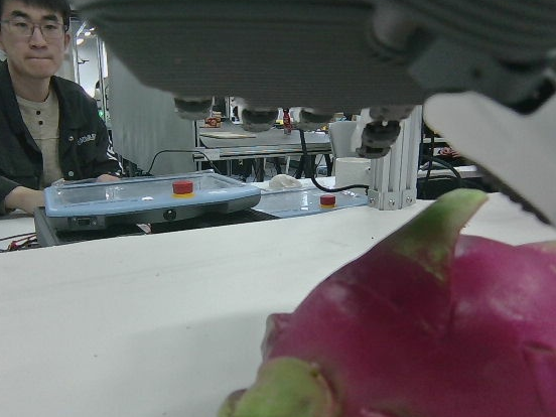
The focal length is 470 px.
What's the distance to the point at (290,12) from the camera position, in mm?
Approximately 77 mm.
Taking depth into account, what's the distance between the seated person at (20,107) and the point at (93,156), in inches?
Approximately 8.7 in.
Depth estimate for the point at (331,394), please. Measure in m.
Approximately 0.120 m.
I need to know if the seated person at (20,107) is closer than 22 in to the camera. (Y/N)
N.
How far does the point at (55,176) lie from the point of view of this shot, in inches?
Approximately 49.4 in.
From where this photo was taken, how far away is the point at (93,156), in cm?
Approximately 132.1 cm.
